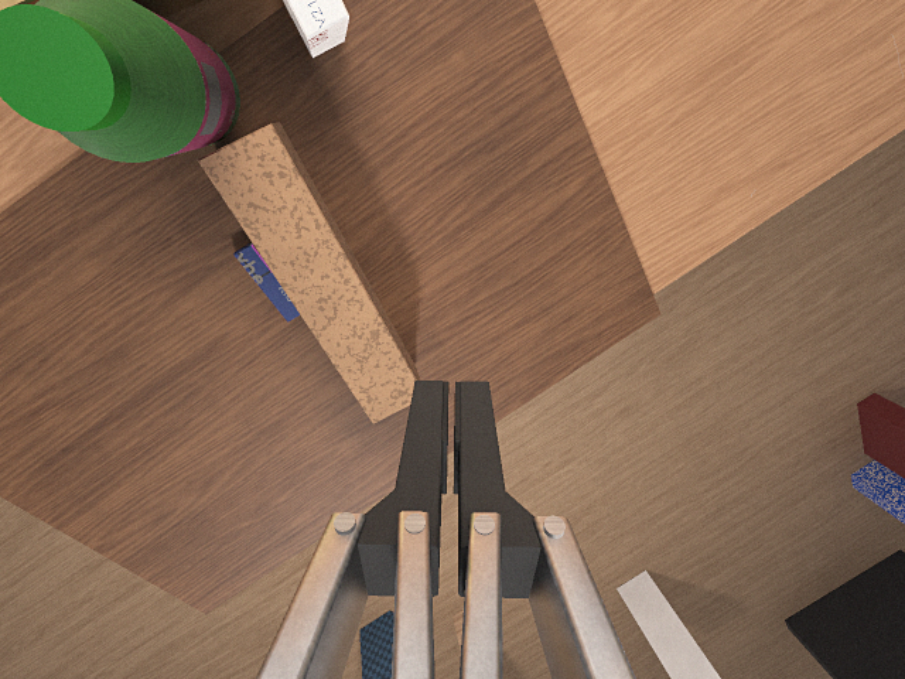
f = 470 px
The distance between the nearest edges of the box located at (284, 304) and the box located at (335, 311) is 0.2 inches.
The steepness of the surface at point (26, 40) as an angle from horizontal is 0°.
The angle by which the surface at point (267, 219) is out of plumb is 90°.
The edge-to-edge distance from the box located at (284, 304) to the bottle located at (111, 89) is 2.2 inches.
